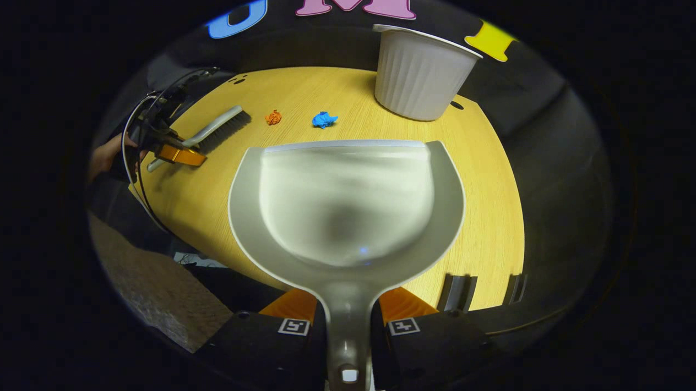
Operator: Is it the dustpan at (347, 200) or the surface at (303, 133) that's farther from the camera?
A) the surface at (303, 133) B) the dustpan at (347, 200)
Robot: A
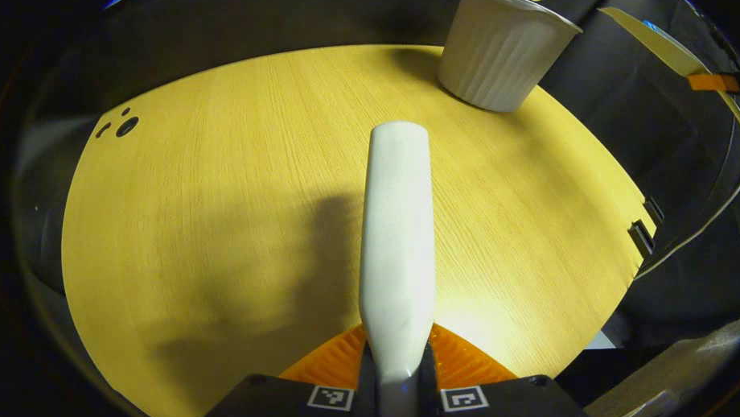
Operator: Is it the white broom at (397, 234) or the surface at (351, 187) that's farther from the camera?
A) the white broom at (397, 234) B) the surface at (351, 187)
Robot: B
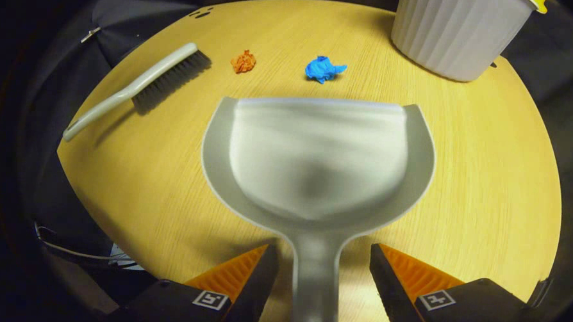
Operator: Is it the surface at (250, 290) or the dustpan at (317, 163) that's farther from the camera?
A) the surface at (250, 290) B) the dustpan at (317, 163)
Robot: B
